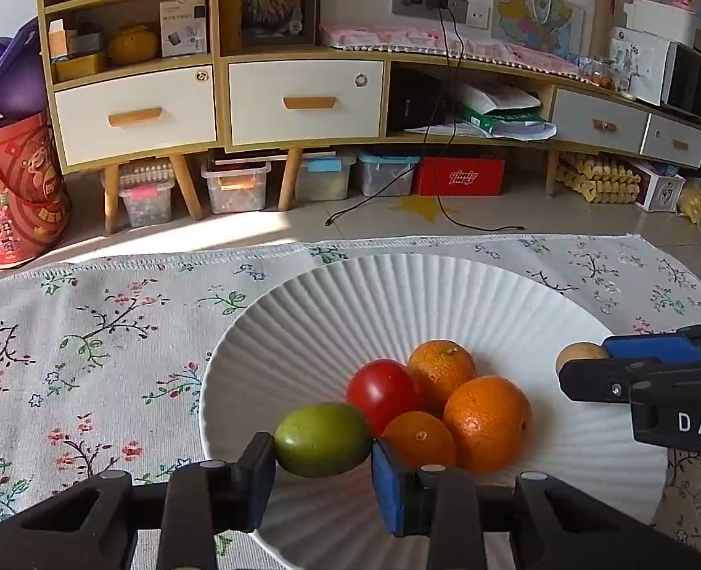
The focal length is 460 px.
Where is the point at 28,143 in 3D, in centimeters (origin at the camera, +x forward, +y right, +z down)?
(83.5, -72.7, -35.3)

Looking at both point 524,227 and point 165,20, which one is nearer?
point 165,20

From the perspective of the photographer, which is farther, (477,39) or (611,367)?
(477,39)

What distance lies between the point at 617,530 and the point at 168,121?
104.3 centimetres

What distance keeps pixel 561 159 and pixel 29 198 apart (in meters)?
1.63

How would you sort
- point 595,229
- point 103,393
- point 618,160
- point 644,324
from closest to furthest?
point 103,393, point 644,324, point 595,229, point 618,160

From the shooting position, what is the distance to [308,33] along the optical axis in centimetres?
111.4

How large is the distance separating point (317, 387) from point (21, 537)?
16.3 centimetres

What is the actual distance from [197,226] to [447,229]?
61.4cm

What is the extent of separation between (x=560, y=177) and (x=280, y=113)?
3.434 ft

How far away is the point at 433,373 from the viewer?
0.674 feet

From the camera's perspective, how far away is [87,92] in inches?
31.79

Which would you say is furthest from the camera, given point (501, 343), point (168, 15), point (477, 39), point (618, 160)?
point (618, 160)

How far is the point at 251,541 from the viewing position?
156 millimetres

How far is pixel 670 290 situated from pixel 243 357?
39.7 cm

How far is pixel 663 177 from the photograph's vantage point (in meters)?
1.41

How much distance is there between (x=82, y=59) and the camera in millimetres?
785

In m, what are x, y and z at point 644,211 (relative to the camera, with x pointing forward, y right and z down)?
(1.481, 1.119, -0.313)

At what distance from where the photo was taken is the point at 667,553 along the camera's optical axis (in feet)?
0.18

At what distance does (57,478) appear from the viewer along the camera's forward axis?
166 mm

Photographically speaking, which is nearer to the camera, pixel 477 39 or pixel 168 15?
pixel 168 15

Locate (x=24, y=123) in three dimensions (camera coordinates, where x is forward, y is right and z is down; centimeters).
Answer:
(80.2, -72.1, -39.5)

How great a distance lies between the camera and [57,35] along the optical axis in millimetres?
717
